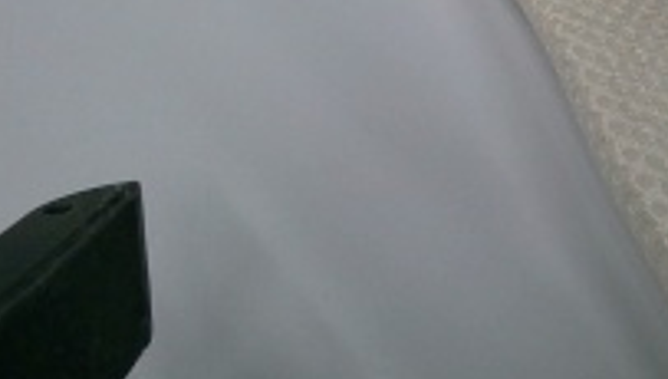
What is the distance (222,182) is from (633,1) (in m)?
0.088

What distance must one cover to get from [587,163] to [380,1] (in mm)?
56

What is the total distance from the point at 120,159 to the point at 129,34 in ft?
0.100

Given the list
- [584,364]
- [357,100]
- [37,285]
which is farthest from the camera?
[357,100]

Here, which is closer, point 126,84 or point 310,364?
point 310,364

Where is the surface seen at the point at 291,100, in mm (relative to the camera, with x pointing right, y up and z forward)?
(-8, 18, 141)

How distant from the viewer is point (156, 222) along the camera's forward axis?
131 millimetres

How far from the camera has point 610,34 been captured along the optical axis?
13.1 centimetres

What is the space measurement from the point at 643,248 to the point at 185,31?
10.0 cm

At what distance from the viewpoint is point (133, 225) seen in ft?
0.286

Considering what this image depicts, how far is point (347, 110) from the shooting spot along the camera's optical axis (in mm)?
139

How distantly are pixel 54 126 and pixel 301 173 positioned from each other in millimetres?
49

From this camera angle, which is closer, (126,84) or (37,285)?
(37,285)

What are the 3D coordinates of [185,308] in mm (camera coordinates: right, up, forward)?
(-24, -20, 123)

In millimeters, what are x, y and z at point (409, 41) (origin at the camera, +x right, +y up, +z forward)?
(16, 31, 147)

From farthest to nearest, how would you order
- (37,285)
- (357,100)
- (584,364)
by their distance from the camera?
(357,100)
(584,364)
(37,285)

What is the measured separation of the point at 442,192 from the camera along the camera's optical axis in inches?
5.09

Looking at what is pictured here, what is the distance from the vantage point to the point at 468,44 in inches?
5.71

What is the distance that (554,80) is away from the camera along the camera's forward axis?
13.9 centimetres

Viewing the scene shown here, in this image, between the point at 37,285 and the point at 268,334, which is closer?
the point at 37,285

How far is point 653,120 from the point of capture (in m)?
0.122

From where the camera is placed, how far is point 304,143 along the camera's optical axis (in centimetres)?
13.7
